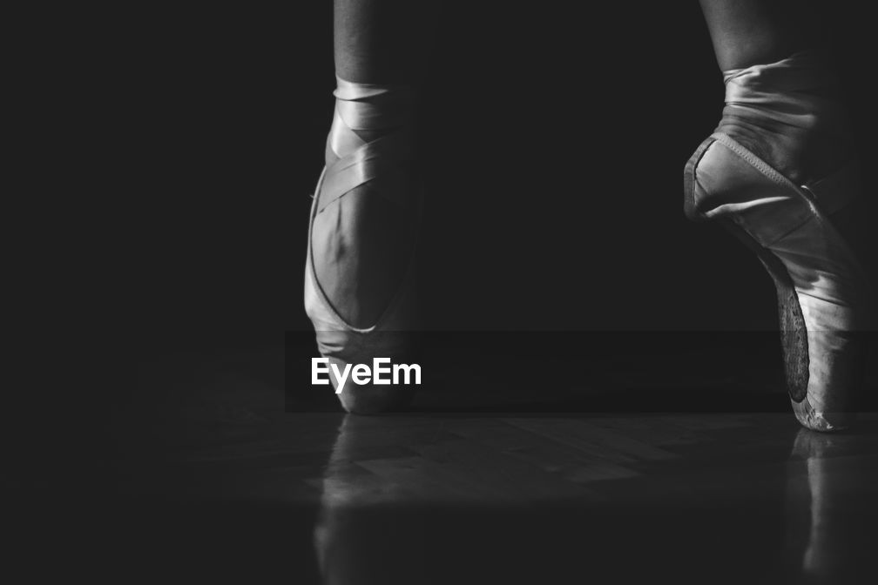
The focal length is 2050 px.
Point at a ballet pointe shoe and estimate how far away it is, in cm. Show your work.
Location: (791, 254)
Edge pixels: (734, 70), (851, 421)
Size in pixels = √((851 - 734)² + (421 - 70)²) = 370 px
Actual size ≈ 25.0 cm
Depth = focal length · actual size / size in pixels = 2050 · 25.0 / 370 = 138.5 cm
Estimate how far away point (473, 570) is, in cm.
108.4
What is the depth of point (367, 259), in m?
1.50
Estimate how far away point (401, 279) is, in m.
1.52
